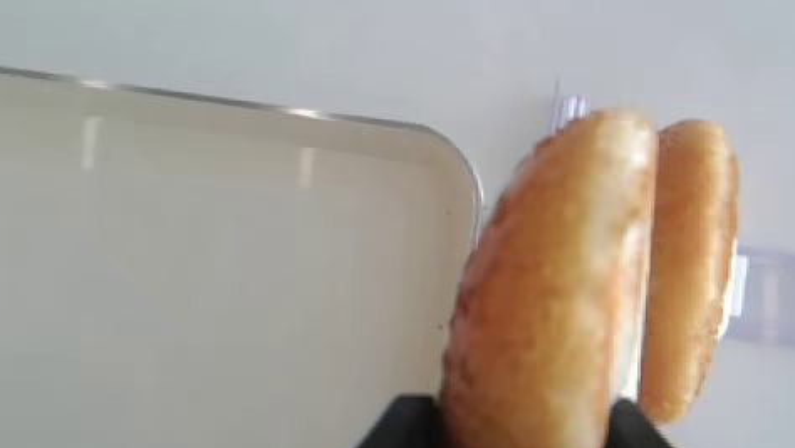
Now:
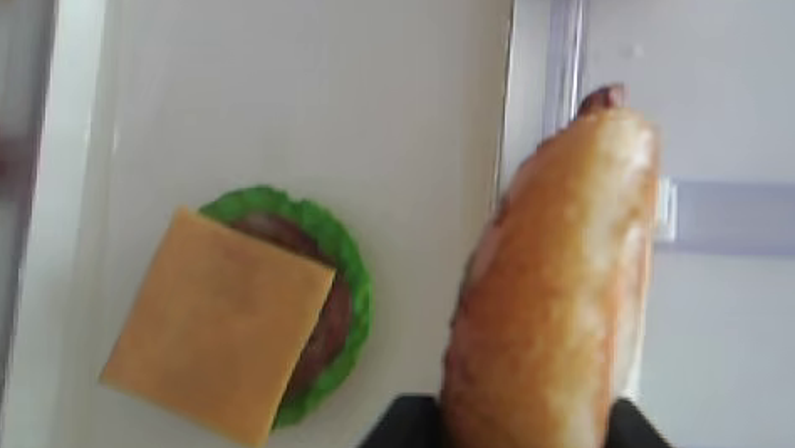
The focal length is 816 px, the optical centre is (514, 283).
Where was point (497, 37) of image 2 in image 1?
hidden
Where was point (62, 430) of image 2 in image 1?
out of view
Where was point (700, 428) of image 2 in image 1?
out of view
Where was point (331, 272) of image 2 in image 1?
out of view
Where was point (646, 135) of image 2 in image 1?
moved
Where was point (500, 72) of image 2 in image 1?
out of view
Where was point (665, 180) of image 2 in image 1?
out of view
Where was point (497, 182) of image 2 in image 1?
out of view
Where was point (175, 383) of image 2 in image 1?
out of view
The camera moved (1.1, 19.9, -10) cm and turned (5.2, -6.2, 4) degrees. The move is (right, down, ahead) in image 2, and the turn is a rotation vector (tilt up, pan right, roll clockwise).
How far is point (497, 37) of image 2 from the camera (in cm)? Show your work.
Same point in image 1: hidden, so can't triangulate
Estimated depth ≈ 40.5 cm
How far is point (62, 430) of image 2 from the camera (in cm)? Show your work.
Same point in image 1: out of view, so can't triangulate
Estimated depth ≈ 44.0 cm
